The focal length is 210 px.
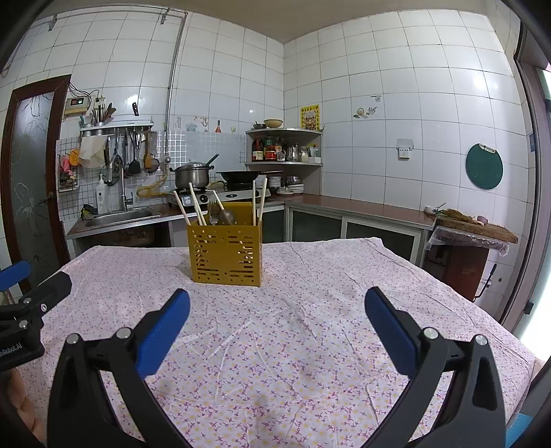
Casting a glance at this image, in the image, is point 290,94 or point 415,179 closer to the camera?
point 415,179

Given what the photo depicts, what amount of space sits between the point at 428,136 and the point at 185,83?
206.6 centimetres

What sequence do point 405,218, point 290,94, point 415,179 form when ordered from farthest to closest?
point 290,94 > point 415,179 > point 405,218

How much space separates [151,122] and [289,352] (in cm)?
170.8

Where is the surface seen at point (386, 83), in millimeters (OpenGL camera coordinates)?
(963, 1247, -1359)

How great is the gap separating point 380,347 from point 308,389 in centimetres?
12.7

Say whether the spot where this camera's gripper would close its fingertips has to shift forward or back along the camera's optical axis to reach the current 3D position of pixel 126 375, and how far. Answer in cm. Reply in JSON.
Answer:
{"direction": "back", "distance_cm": 8.8}

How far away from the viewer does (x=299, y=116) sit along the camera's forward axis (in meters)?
2.12

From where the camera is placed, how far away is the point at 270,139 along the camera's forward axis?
200.5cm

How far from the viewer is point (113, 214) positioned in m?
1.12

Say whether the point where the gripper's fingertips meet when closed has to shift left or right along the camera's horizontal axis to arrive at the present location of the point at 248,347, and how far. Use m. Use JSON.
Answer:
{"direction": "left", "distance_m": 0.040}

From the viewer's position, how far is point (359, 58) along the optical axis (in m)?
1.45

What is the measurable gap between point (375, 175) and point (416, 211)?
0.49m

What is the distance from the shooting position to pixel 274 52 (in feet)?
6.41

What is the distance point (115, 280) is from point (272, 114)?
2.28 m

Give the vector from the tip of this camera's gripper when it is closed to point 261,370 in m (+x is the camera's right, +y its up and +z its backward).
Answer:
(-0.019, -0.147, -0.096)

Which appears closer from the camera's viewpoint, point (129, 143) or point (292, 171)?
point (129, 143)

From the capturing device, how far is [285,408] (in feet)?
0.55

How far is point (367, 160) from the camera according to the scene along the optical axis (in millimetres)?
1691

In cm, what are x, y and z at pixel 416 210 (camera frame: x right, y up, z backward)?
(113.3, 13.0, -143.6)

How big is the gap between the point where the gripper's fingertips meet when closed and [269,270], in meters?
0.39

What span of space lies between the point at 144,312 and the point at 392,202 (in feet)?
5.93

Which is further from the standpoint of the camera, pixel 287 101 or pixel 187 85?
pixel 287 101

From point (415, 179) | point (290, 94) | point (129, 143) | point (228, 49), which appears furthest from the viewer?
point (290, 94)

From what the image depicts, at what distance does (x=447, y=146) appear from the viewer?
114.3 centimetres

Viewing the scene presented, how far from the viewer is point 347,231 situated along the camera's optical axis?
4.374ft

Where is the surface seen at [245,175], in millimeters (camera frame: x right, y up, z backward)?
(-238, 389, -1600)
